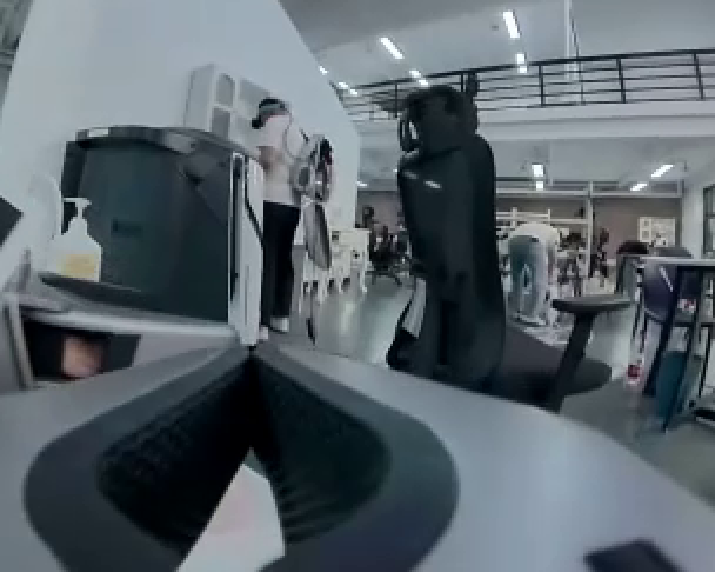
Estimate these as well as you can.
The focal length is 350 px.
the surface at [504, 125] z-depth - 196.5 inches
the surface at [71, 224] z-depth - 21.2 inches
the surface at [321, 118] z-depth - 142.1 inches
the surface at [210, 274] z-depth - 44.6 inches
